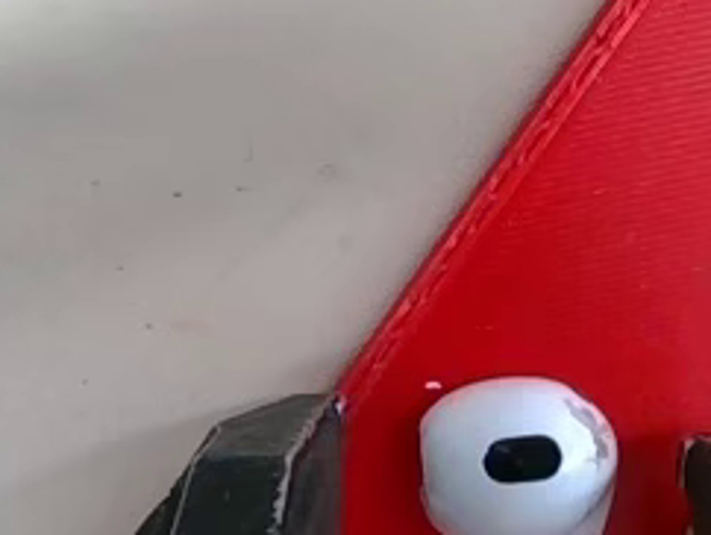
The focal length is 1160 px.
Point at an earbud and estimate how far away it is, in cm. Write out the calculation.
Position in the image: (515, 451)
Opposite edges: (439, 529), (600, 529)
Size in the image = 600 - 439 = 161 px
Actual size ~ 1.5 cm
Depth = focal length * actual size / size in the image = 1160 * 1.5 / 161 = 10.8 cm
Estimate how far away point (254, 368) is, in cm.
10.4
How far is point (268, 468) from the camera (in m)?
0.091
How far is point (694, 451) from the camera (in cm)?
10.7
